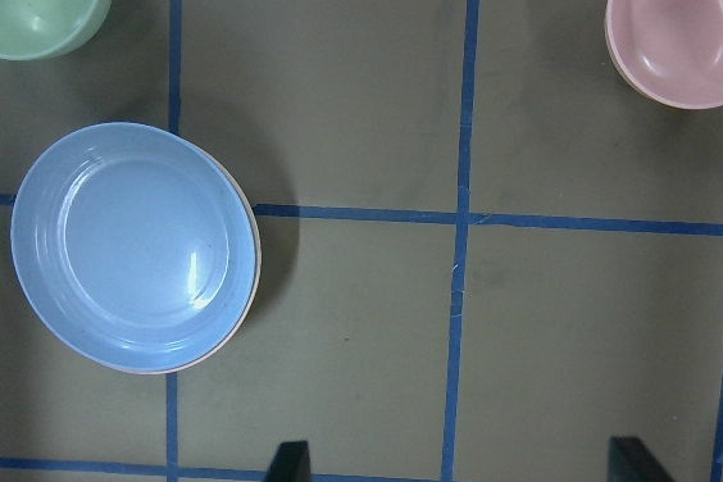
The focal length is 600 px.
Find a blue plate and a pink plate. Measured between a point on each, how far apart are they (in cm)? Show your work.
Blue plate: pixel (135, 235), depth ≈ 50.3 cm
Pink plate: pixel (699, 9), depth ≈ 47.1 cm
Gap across the image ≈ 49.4 cm
Depth gap = 50.3 - 47.1 = 3.2 cm
Straight-line distance = sqrt(gap across the image^2 + depth gap^2) = sqrt(49.4^2 + 3.2^2) = 49.5 cm
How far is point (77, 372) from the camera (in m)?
0.530
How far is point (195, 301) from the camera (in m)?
0.508
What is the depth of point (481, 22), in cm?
49.0
